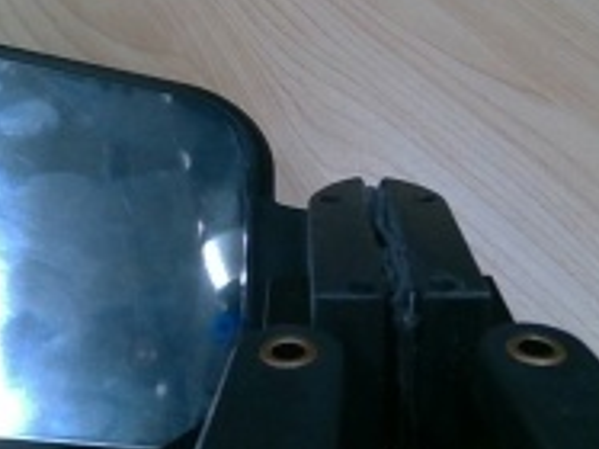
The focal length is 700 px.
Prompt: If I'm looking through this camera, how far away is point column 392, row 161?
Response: around 23.9 cm

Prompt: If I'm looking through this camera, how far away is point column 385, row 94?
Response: around 25.7 cm

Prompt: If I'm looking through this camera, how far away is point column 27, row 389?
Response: around 8.5 cm

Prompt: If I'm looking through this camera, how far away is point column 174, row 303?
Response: around 9.3 cm

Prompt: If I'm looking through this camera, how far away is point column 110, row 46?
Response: around 29.0 cm

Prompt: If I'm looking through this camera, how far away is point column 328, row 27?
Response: around 28.2 cm

